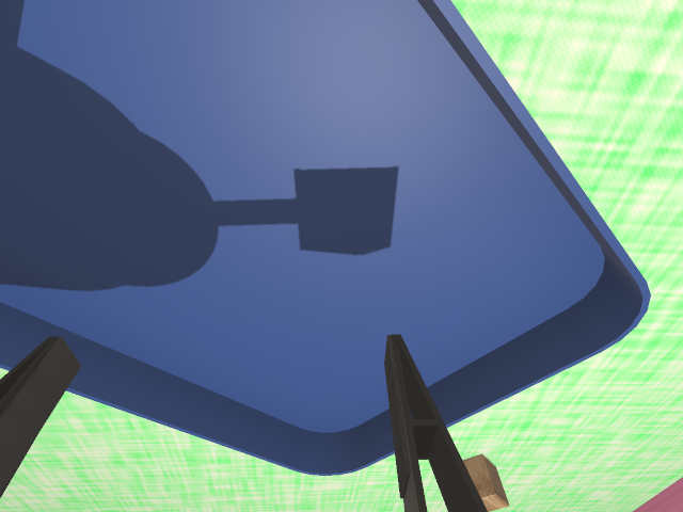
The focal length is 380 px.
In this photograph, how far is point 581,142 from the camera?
0.474 ft

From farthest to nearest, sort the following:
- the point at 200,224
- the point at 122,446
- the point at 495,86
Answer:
1. the point at 122,446
2. the point at 200,224
3. the point at 495,86

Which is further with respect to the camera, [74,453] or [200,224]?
[74,453]

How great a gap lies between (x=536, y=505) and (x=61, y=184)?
46.5 centimetres

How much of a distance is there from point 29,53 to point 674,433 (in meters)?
0.443

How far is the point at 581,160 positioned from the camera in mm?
149

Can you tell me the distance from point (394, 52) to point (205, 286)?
0.123 m

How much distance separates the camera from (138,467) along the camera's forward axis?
286 millimetres

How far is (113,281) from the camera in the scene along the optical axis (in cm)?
17.0

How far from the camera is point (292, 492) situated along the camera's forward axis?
1.076 feet

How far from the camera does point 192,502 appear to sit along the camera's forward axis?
331mm

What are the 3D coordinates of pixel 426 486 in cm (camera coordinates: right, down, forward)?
(7.4, 20.2, 33.6)

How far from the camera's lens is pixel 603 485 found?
35.5cm

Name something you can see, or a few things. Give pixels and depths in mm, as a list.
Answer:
- tray (288, 219): 155 mm
- block (487, 482): 286 mm

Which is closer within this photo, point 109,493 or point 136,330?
point 136,330

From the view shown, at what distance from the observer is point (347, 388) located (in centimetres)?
23.1

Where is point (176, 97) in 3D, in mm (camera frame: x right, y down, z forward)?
(-53, -51, 124)

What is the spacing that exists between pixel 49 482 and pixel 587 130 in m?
0.413
